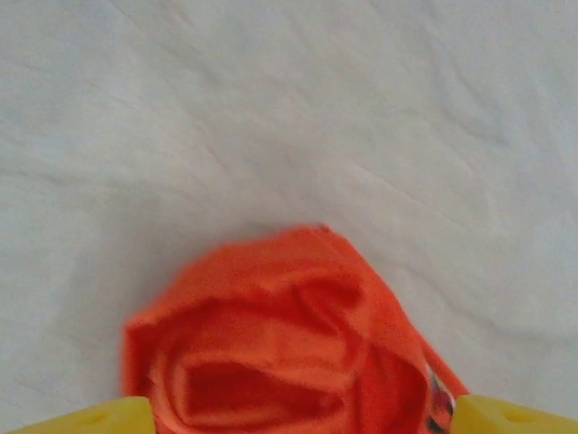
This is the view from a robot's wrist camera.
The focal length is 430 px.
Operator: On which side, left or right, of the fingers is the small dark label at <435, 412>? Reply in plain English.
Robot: Right, no doubt.
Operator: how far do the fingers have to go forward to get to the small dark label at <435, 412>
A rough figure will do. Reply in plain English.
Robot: 0.12 m from the fingertips.
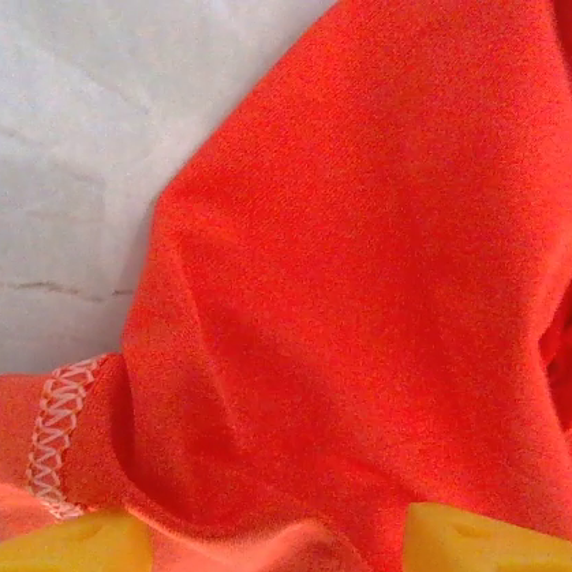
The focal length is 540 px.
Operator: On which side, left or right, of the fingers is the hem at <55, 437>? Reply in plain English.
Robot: Left, no doubt.
